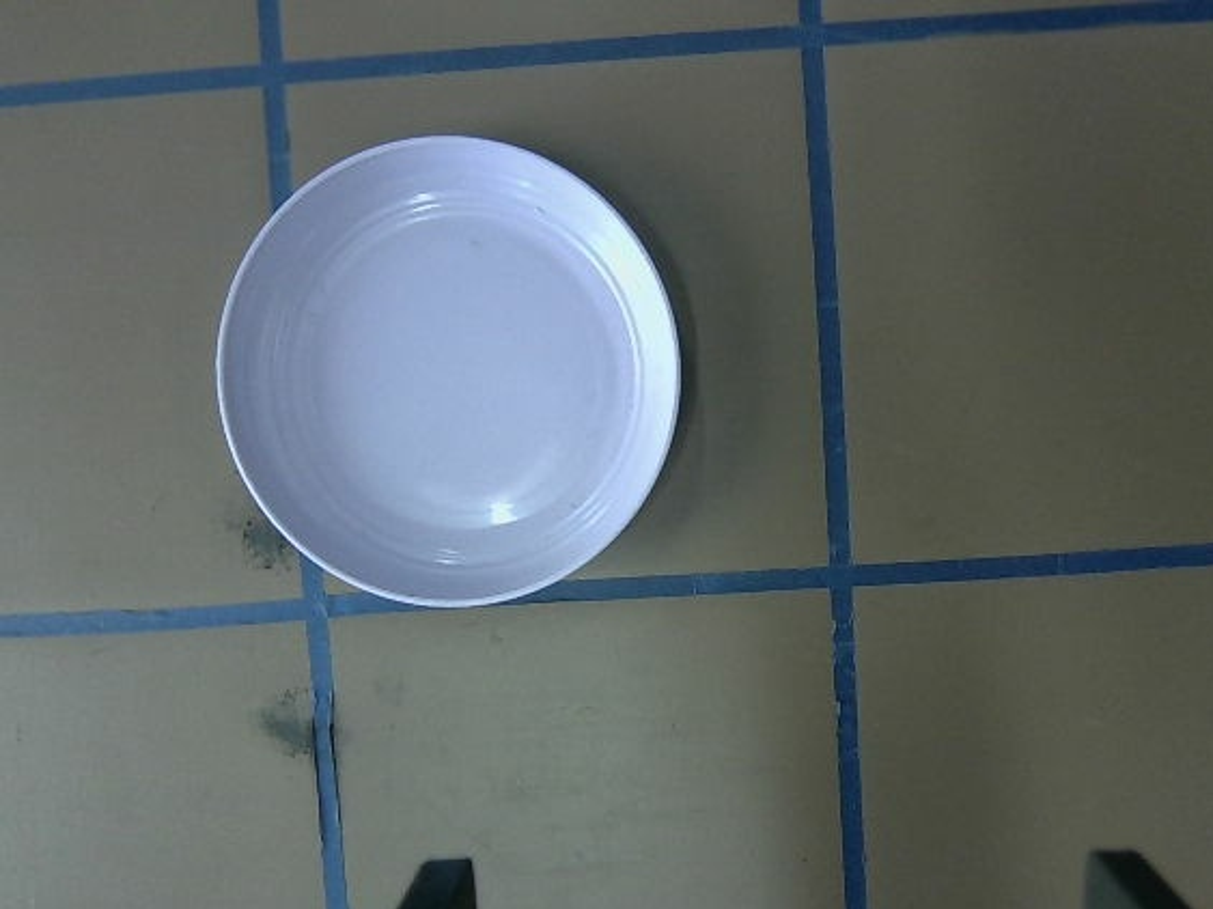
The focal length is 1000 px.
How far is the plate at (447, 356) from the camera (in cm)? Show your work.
Real size ≈ 19.7 cm
Edge pixels: (448, 138), (448, 604)
Size in pixels = 604 − 138 = 466 px
Depth = focal length × real size ÷ size in pixels = 1000 × 19.7 ÷ 466 = 42.3 cm
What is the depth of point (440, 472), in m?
0.448
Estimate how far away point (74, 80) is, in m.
0.447
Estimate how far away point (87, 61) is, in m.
0.446
